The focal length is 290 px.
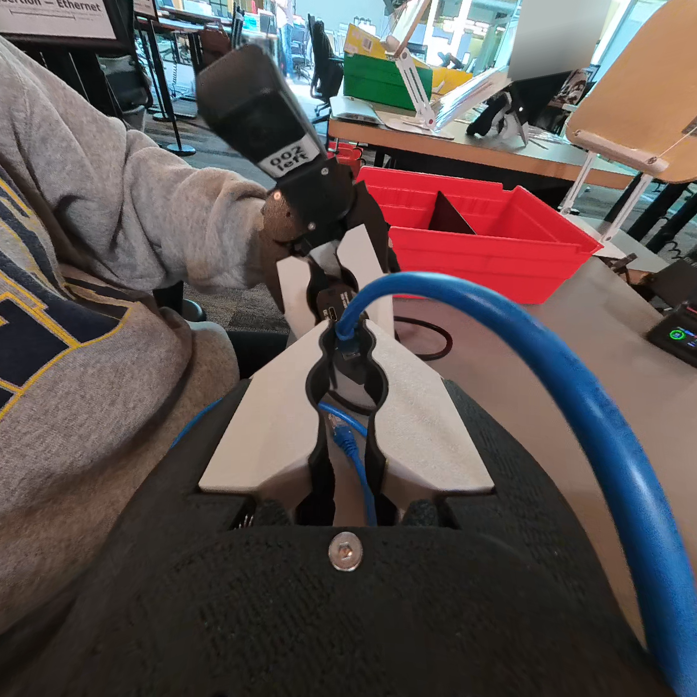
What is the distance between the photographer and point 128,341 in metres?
0.233

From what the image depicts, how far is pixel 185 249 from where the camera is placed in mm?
308

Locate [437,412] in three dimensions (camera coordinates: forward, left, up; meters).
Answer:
(0.083, -0.025, -0.018)

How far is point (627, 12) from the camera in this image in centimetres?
425.3

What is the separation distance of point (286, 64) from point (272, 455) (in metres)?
6.065

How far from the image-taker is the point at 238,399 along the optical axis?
0.088 m

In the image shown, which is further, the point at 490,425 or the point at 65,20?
the point at 65,20

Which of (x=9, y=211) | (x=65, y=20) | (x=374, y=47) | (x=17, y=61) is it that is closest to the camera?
(x=9, y=211)

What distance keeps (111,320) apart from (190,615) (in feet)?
0.794

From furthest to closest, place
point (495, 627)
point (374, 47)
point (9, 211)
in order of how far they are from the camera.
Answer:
1. point (374, 47)
2. point (9, 211)
3. point (495, 627)

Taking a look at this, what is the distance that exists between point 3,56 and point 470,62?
238.70 inches

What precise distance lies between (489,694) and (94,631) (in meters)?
0.057

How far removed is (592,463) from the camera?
0.150ft

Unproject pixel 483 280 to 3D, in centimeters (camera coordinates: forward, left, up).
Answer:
(37.9, -17.5, 8.8)

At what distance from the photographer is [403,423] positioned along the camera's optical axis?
8.0 centimetres

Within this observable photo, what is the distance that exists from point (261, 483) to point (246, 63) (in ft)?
0.588

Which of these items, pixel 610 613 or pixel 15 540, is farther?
pixel 15 540

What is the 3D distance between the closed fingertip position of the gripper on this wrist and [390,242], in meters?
0.162

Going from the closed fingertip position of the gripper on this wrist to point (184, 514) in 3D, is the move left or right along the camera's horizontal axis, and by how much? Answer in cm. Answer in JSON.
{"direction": "left", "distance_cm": 3.3}

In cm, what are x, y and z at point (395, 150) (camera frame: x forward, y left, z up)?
(70.2, -11.4, 47.6)

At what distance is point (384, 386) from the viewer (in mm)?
94

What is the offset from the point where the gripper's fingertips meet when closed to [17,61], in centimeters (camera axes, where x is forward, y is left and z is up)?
(6.3, 24.5, 19.9)

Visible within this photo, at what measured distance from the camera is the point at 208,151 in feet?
9.188

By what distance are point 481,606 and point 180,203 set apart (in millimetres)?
356

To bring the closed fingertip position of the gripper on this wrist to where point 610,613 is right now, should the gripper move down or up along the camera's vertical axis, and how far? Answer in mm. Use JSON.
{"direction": "down", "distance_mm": 55}

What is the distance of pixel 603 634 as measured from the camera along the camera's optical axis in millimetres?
44

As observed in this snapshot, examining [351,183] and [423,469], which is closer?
[423,469]
